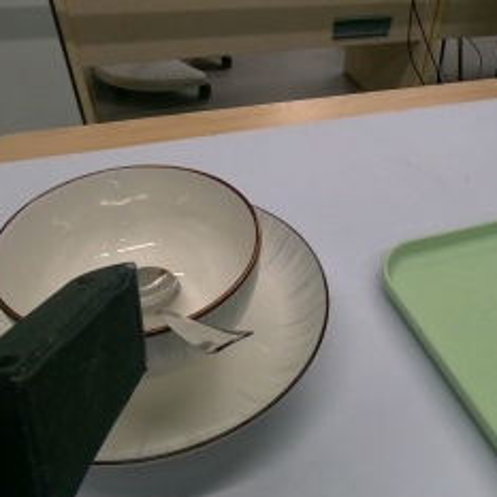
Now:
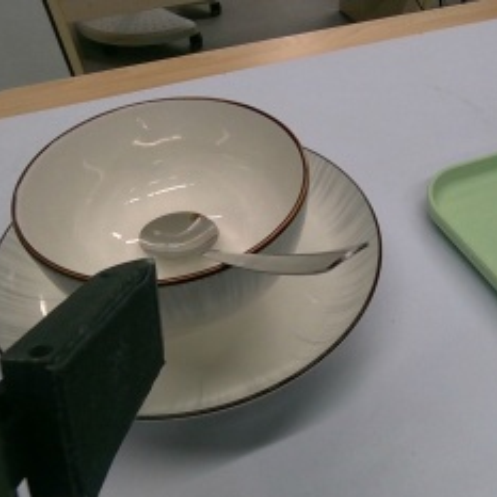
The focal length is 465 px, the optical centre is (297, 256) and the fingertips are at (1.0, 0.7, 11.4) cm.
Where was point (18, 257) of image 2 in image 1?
out of view
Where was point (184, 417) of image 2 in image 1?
[126, 463]
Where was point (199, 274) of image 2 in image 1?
[147, 332]
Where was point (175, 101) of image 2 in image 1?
[149, 168]
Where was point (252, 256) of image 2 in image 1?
[191, 321]
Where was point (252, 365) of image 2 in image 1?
[194, 419]
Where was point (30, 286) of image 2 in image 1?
out of view
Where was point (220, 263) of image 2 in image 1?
[165, 324]
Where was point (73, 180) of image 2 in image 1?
[48, 235]
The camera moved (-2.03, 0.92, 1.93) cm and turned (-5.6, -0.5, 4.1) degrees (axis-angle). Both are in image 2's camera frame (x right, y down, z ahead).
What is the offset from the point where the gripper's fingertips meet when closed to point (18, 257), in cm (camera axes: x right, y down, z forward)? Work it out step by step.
In image 1: out of view, so can't triangulate
Depth ~ 21.2 cm
Right of the camera = (x - centre x) * depth / focal length = (18 - 297) * 21.2 / 465 = -12.7 cm
Down from the camera = (y - centre y) * depth / focal length = (257 - 256) * 21.2 / 465 = 0.0 cm
Offset = (right, down, depth) - fingertips = (-12.7, 0.0, 21.2) - (1.0, 0.7, 11.4) = (-13.7, -0.7, 9.8) cm
Between the fingers? no
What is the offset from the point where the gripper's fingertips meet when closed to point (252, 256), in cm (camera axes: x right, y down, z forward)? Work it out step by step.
In image 1: (191, 321)
Lens distortion: small
Corrected for the turn = (191, 321) rotated by (5.6, 0.5, -4.1) degrees = (199, 282)
Disparity in x = 199 - 252 = -53 px
Pixels from centre = 199 - 297 = -98 px
Depth = (focal length * move right - pixels from centre * move ahead) / disparity = (465 * (-2.03) - (-98) * 1.93) / (-53) = (-943.95 - (-189.14)) / (-53) = -754.81 / (-53) = 14.2 cm
Right of the camera = (x - centre x) * depth / focal length = (252 - 297) * 14.2 / 465 = -1.4 cm
Down from the camera = (y - centre y) * depth / focal length = (256 - 256) * 14.2 / 465 = 0.0 cm
Offset = (right, down, depth) - fingertips = (-1.4, 0.0, 14.2) - (1.0, 0.7, 11.4) = (-2.4, -0.7, 2.8) cm
Between the fingers? no
